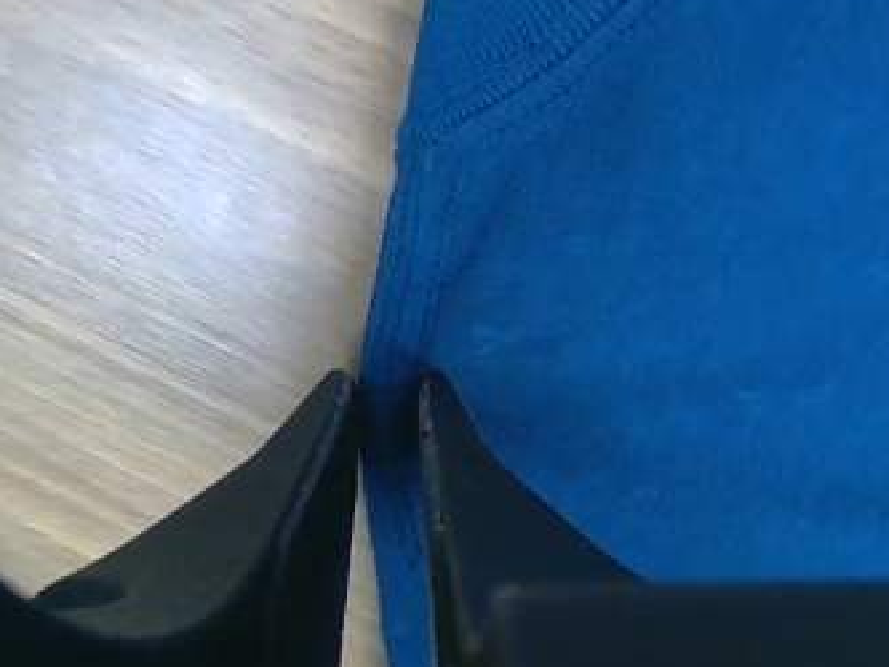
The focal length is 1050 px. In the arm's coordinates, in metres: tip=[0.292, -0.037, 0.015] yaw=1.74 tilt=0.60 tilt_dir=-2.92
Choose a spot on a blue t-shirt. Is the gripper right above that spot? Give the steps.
Blue t-shirt: pixel (831, 236)
Where the gripper would land: (381, 398)
Offset right in the image: about 0.063 m
Offset up in the image: about 0.023 m
Image right, in the arm's axes = (cos(yaw), sin(yaw)) = (cos(1.74), sin(1.74)) = (-0.168, 0.986)
Image up, in the arm's axes = (-sin(yaw), cos(yaw)) = (-0.986, -0.168)
Move = offset right * image right + offset up * image up = 0.063 * (-0.168, 0.986) + 0.023 * (-0.986, -0.168) = (-0.033, 0.058) m
New position = tip + move = (0.292, -0.037) + (-0.033, 0.058) = (0.259, 0.021) m
Distance to move = sqrt((-0.033)^2 + 0.058^2) = 0.067 m
Lined up (within 0.02 m)? 0.067 >= 0.02, so no
